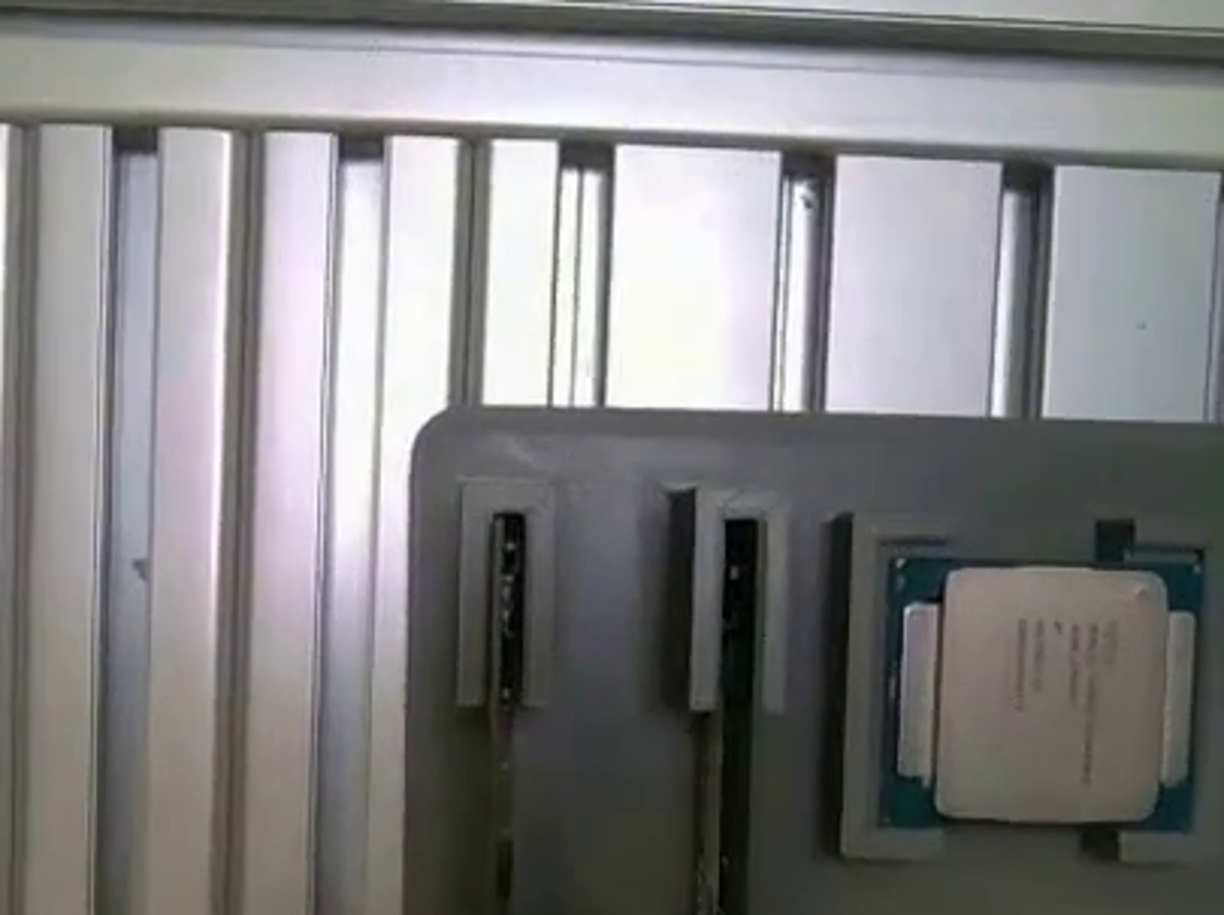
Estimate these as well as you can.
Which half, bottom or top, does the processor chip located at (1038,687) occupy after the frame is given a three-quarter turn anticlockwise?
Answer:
bottom
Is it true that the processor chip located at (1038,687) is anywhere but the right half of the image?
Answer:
no
